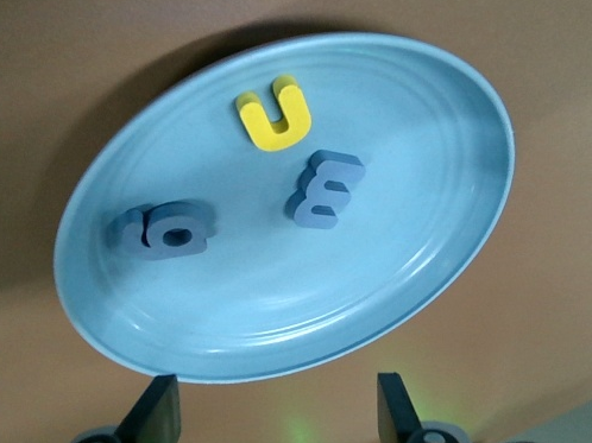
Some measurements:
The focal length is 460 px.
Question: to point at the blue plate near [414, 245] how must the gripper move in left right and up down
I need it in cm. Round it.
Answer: 7 cm right, then 4 cm up.

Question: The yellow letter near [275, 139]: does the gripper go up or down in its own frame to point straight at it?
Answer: Up.

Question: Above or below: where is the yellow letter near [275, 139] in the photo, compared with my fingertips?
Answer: Above.

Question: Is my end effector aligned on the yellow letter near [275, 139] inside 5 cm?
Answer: Nope.

